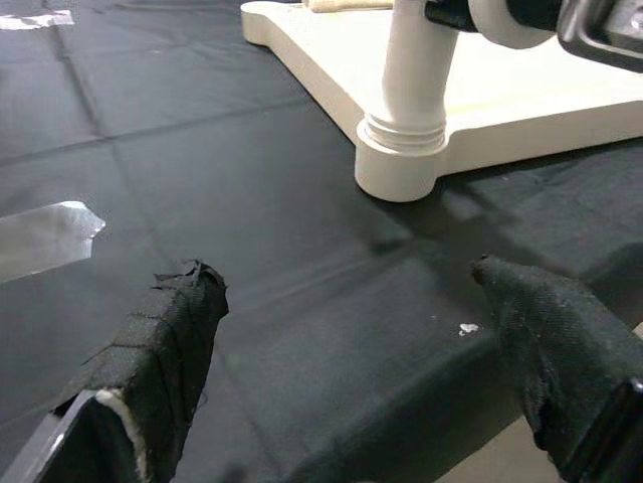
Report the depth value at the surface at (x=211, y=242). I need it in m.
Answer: 0.212 metres or so.
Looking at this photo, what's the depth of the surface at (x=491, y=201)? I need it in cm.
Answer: The surface at (x=491, y=201) sits about 24.8 centimetres away.
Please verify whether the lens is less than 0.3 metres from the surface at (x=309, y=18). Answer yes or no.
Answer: No.
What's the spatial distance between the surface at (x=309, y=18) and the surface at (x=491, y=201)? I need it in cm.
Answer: I'd say 30.4 centimetres.
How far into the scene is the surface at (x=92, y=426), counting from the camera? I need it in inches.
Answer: Approximately 2.3 inches.
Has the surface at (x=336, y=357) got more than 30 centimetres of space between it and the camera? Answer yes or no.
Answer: No.
